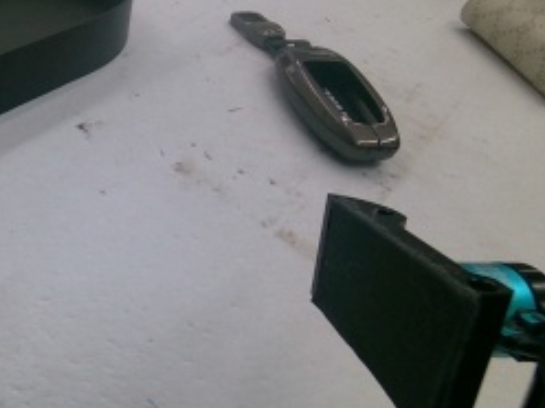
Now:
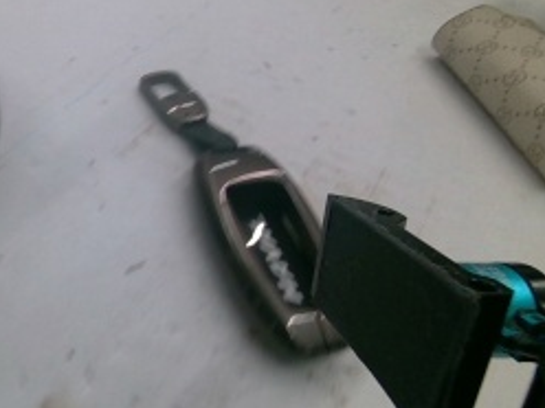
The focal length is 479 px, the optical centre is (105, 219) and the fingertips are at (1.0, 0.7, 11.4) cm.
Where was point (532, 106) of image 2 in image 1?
[539, 44]
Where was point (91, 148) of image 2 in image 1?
[197, 48]
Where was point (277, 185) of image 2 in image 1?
[344, 64]
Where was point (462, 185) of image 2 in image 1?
[482, 97]
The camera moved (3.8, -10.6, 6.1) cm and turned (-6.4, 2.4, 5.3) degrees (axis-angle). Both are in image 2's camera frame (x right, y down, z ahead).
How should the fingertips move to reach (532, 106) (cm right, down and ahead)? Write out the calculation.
In image 1: (539, 44)
Lens distortion: small
Without the rotation = (539, 44) rotated by (6.4, -2.4, -5.3) degrees = (505, -52)
Disparity in y = -52 - 106 = -158 px
Pixels from centre = -52 - 219 = -271 px
Depth = (focal length × move down - pixels from centre × move ahead) / disparity = (479 × (-10.6) - (-271) × 6.1) / (-158) = (-5077.4 - (-1653.1)) / (-158) = -3424.3 / (-158) = 21.7 cm
Right of the camera ≈ 19.6 cm
Down from the camera ≈ -5.2 cm
Offset = (right, down, depth) - fingertips = (19.6, -5.2, 21.7) - (1.0, 0.7, 11.4) = (18.6, -5.9, 10.3) cm
Is that point where the fingertips would close? no
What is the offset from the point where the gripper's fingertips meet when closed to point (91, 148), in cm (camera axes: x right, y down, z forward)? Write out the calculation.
In image 1: (197, 48)
Lens distortion: small
Without the rotation = (197, 48) rotated by (6.4, -2.4, -5.3) degrees = (161, -21)
Disparity in y = -21 - 148 = -169 px
Pixels from centre = -21 - 219 = -240 px
Depth = (focal length × move down - pixels from centre × move ahead) / disparity = (479 × (-10.6) - (-240) × 6.1) / (-169) = (-5077.4 - (-1464)) / (-169) = -3613.4 / (-169) = 21.4 cm
Right of the camera = (x - centre x) × depth / focal length = (91 - 105) × 21.4 / 479 = -0.6 cm
Down from the camera = (y - centre y) × depth / focal length = (148 - 219) × 21.4 / 479 = -3.2 cm
Offset = (right, down, depth) - fingertips = (-0.6, -3.2, 21.4) - (1.0, 0.7, 11.4) = (-1.6, -3.9, 10.0) cm
Is that point where the fingertips would close? no
